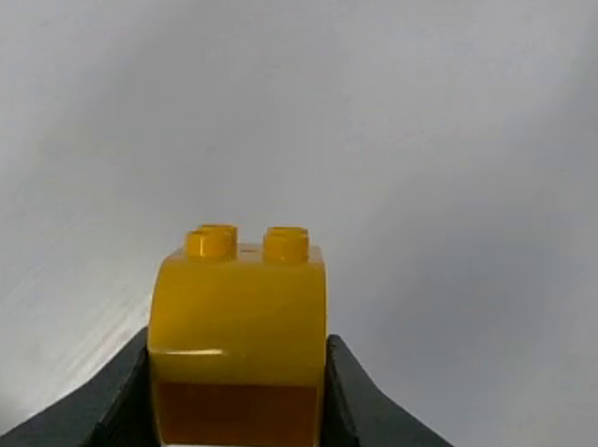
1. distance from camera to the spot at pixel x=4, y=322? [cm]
36cm
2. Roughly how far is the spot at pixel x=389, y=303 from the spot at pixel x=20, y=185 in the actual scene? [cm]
21cm
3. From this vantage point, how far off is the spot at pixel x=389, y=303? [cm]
38cm
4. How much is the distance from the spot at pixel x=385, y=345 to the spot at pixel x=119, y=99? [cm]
20cm
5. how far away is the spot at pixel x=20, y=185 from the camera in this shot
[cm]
37cm
